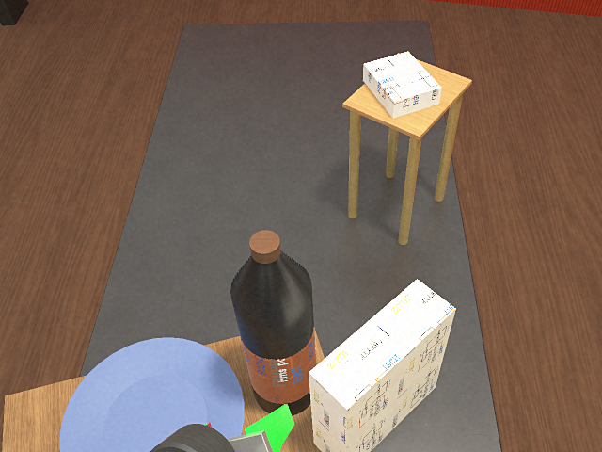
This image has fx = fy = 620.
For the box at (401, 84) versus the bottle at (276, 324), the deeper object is the box.
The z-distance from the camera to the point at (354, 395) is 62 centimetres.
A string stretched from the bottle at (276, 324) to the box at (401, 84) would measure 38 centimetres.
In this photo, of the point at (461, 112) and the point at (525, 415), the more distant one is the point at (461, 112).
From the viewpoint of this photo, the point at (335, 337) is 89 centimetres away.
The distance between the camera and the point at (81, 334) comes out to 201 centimetres.
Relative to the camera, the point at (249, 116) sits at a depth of 122 centimetres.
